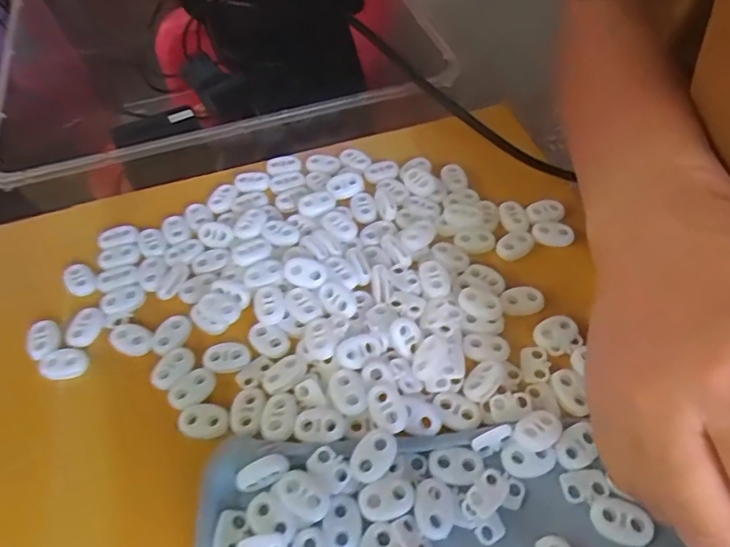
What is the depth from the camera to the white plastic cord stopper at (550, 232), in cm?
28.8
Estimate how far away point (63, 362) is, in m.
0.253
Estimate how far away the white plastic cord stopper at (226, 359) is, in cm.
25.3
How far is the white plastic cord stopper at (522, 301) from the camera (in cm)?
26.3
